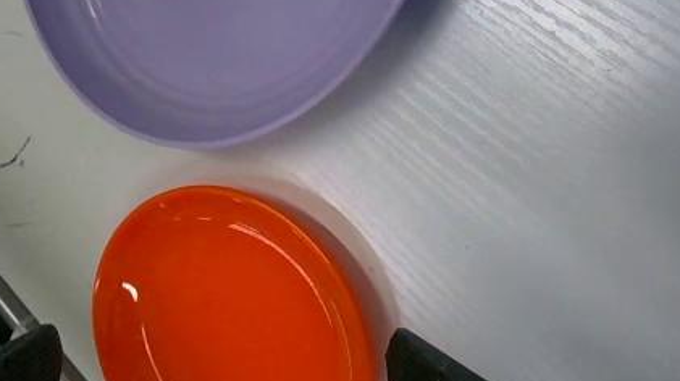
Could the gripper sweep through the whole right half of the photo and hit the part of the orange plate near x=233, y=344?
no
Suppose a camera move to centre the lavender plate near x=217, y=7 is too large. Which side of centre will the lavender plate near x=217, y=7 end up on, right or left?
right
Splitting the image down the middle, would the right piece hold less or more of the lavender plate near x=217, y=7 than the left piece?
less
